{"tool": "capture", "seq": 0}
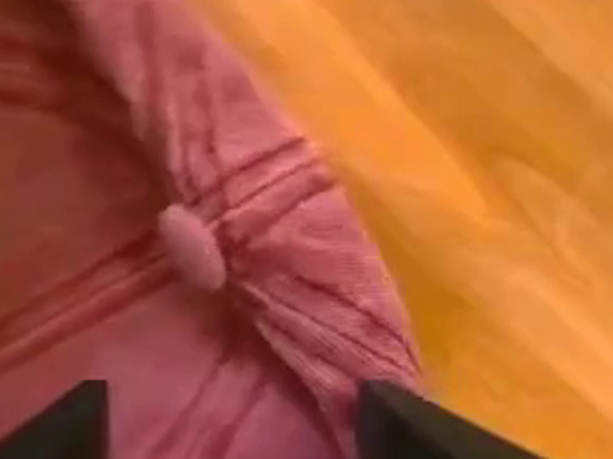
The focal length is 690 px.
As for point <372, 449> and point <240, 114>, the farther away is point <240, 114>.
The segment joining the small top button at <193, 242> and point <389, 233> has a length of 0.042 metres.
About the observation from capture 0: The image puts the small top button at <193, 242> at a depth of 0.133 metres.
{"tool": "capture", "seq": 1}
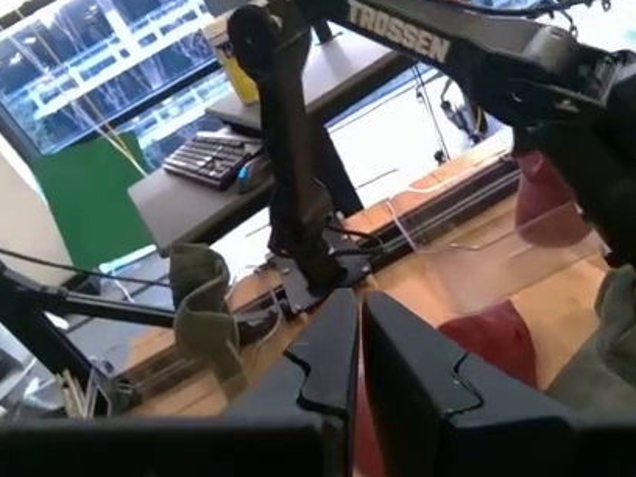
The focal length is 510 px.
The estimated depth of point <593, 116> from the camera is 0.336 metres.
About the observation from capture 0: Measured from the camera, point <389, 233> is 0.149 metres away.
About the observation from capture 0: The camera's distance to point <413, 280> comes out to 0.152 metres.
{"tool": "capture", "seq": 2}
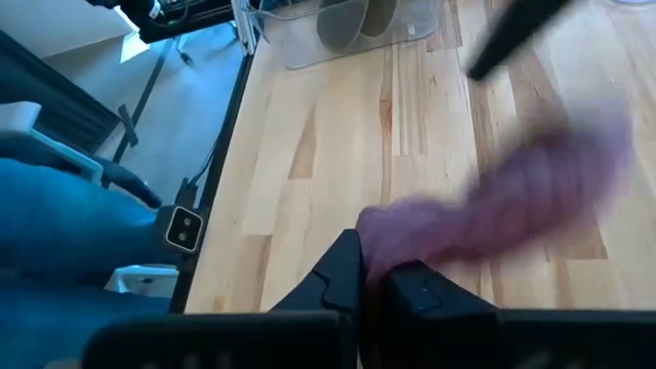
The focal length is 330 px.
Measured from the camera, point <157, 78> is 2.289 metres away.
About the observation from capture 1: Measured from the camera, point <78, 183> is 3.306 metres away.
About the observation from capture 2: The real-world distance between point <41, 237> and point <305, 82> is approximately 0.595 metres.
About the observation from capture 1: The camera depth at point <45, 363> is 0.679 metres.
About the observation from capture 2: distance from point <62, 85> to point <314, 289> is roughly 2.401 metres
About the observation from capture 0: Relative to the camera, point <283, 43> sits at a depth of 0.139 metres.
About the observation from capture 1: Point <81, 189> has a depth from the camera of 3.305 metres.
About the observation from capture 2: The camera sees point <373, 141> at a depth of 0.396 metres.
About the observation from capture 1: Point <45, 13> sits 3.191 metres from the camera.
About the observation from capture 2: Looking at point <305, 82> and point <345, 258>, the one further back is point <305, 82>.
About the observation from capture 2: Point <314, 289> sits 0.066 metres from the camera.
